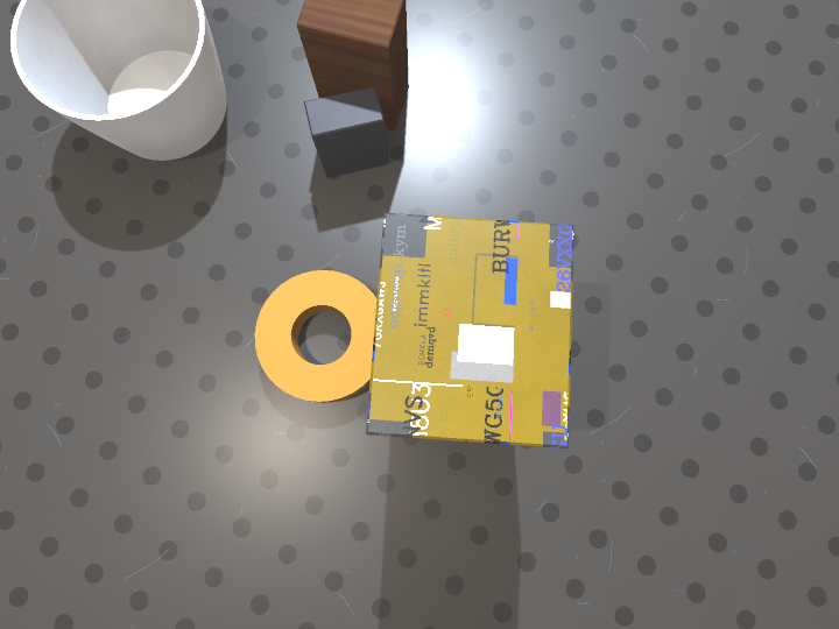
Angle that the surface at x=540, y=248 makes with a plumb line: 90 deg
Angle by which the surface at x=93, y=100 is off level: 80 deg
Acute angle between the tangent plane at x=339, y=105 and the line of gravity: 90 deg
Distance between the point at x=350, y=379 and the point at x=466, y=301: 5.7 inches
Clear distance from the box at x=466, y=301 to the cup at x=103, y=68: 5.5 inches
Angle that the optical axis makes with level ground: 80 deg
